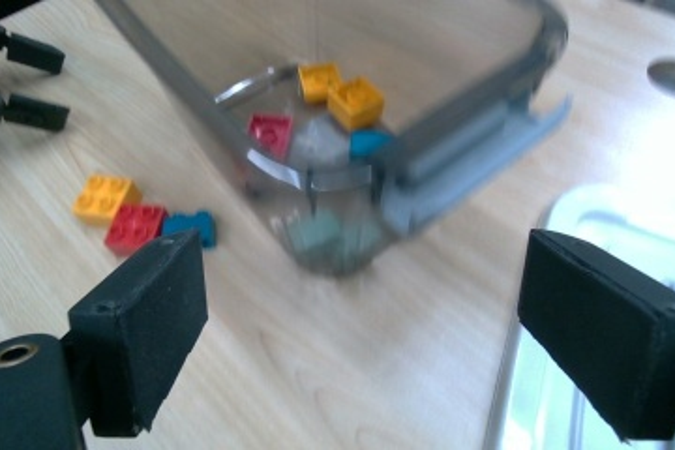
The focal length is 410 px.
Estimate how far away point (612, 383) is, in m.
0.072
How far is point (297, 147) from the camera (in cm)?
31.3
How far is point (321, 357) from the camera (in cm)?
23.3
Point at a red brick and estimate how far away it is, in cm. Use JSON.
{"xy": [135, 227], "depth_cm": 25.7}
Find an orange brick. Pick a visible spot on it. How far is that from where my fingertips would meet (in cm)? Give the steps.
Where the fingertips would meet: at (360, 256), depth ≈ 11.2 cm
Orange brick: at (105, 197), depth ≈ 26.9 cm
Ahead = object depth - fingertip depth = 26.9 - 11.2 = 15.7 cm
Right of the fingertips ≈ -15.7 cm
Down from the fingertips ≈ -2.7 cm
Distance = √(ahead² + right² + down²) = √(15.7² + (-15.7)² + (-2.7)²) = 22.4 cm
